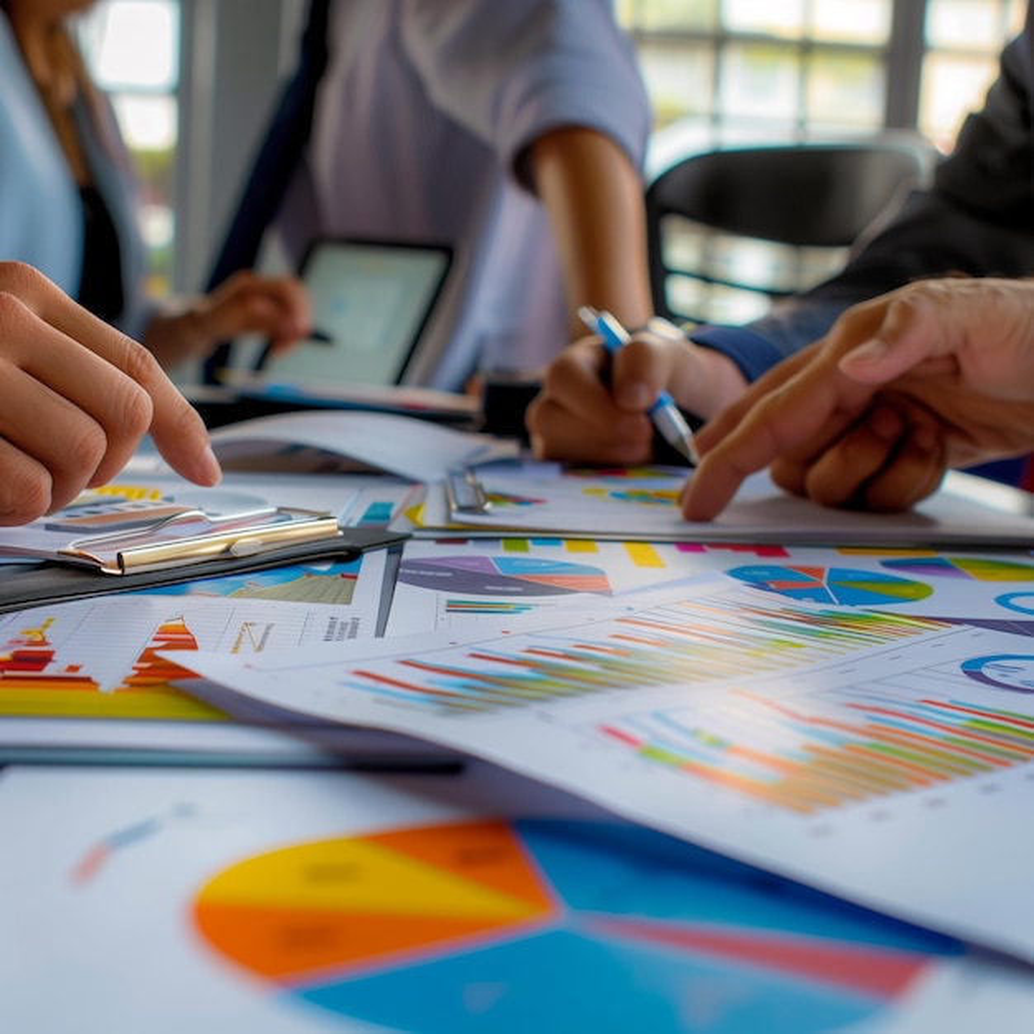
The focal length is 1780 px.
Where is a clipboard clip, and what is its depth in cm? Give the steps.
Position in the image: (200, 547)
Endpoints: (61, 557), (336, 521)
Span in the image = √((336 - 61)² + (557 - 521)²) = 277 px
Actual span ≈ 11.9 cm
Distance from the camera = focal length × actual span / span in the image = 1780 × 11.9 / 277 = 76.5 cm
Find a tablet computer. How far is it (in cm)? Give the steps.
Position in the image: (362, 311)
Endpoints: (293, 382), (446, 245)
Span in the image = √((446 - 293)² + (382 - 245)²) = 205 px
Actual span ≈ 18.5 cm
Distance from the camera = focal length × actual span / span in the image = 1780 × 18.5 / 205 = 160.6 cm
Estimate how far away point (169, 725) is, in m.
0.587
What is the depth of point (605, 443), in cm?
110.9
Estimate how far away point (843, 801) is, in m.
0.549
